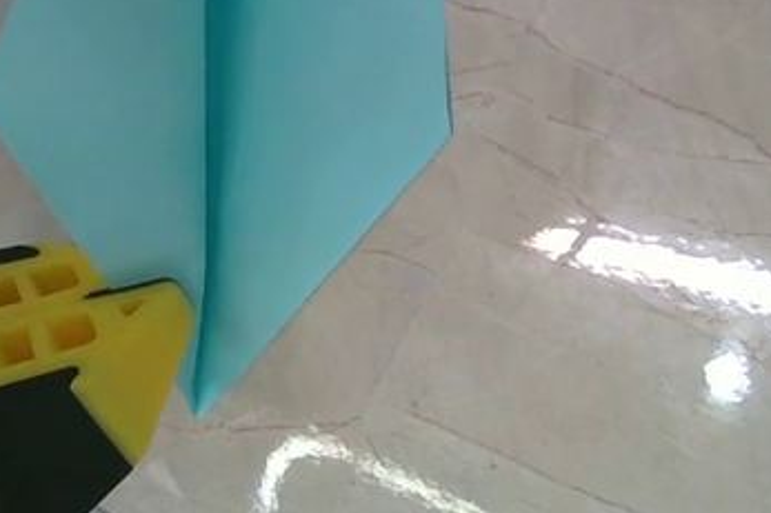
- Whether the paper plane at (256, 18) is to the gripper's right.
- No
